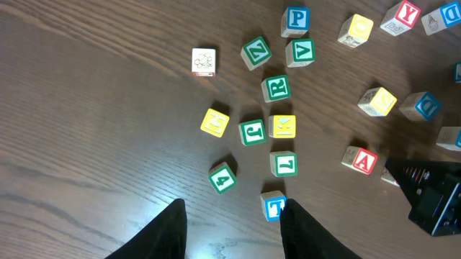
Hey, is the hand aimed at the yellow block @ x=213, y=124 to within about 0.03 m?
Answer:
No.
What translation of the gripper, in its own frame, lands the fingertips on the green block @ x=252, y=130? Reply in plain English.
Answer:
Move 0.027 m to the right, 0.065 m down and 0.207 m forward.
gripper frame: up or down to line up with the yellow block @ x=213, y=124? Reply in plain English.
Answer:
You'd move down.
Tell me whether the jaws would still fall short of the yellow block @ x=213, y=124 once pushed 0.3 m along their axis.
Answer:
No.
